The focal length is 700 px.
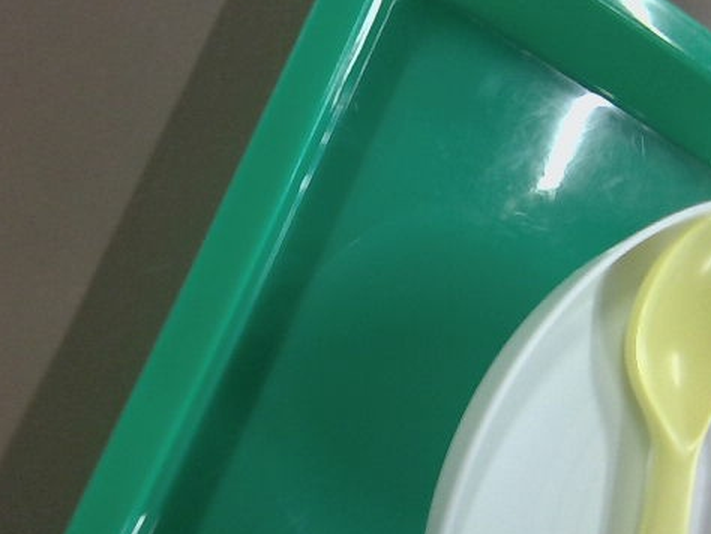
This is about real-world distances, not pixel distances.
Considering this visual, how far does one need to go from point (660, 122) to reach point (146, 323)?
187 millimetres

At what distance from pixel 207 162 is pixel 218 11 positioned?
0.145 feet

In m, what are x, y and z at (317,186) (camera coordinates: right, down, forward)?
(-0.012, -0.025, 0.212)

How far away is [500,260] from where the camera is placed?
0.766ft

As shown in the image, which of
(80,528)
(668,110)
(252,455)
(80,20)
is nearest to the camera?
(80,528)

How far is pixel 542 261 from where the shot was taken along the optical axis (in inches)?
9.38

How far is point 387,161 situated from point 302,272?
4.4cm

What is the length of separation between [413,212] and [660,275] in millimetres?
78

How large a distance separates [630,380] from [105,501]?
0.439 ft

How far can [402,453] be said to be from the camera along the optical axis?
0.747 feet

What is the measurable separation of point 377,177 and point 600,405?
0.307ft

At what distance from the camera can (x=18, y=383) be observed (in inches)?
7.58

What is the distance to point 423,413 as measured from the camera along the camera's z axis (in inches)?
9.02

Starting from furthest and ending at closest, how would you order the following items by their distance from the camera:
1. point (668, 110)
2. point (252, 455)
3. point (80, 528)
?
point (668, 110) → point (252, 455) → point (80, 528)

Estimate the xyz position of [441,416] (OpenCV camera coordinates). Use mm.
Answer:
(29, 49, 231)

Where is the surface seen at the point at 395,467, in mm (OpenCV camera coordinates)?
(13, 65, 227)

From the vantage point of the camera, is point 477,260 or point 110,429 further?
point 477,260

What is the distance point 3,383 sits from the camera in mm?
191

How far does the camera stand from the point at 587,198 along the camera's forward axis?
242mm

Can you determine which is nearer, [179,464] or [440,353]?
[179,464]

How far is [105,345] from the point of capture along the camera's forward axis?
199 millimetres

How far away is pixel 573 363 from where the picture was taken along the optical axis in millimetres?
175

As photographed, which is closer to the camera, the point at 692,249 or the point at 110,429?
the point at 692,249
